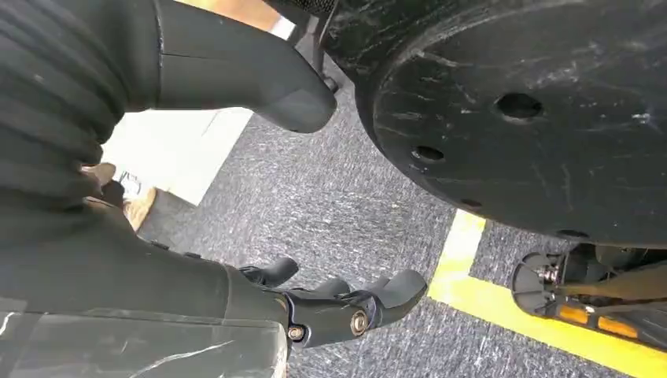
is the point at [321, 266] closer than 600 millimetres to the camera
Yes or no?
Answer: No
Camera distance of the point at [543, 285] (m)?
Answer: Around 0.480 metres
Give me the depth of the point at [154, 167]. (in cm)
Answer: Around 151.7 centimetres
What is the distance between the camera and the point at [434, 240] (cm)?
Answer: Around 66.8 centimetres
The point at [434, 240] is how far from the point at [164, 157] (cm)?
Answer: Around 129.3 centimetres
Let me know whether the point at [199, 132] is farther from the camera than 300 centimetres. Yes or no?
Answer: No
